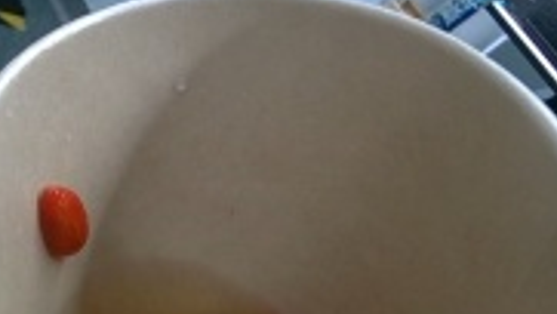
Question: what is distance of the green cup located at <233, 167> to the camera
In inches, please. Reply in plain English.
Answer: I can't see the green cup here.

